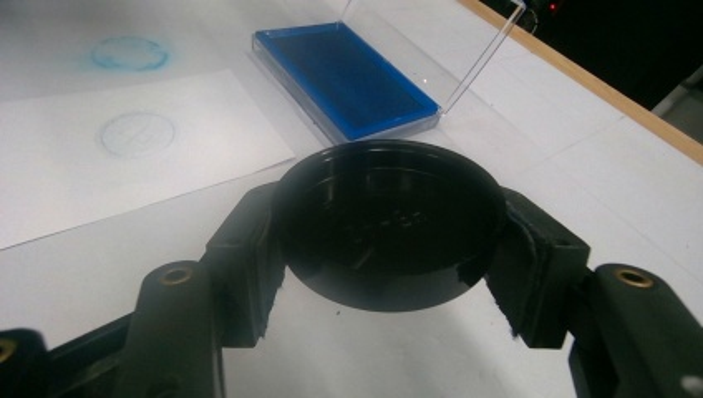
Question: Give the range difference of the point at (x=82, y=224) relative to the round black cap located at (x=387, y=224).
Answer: ~2.4 in.

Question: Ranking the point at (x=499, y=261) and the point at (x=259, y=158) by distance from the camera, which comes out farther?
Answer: The point at (x=259, y=158).

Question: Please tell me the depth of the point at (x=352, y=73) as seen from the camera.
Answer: ~10.7 in.

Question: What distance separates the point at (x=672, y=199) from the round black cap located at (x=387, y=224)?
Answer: ~11.7 in.

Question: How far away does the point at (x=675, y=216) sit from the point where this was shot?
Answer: ~10.5 in.

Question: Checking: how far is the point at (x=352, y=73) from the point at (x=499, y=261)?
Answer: ~8.4 in.

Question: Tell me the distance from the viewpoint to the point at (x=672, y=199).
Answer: ~11.0 in.

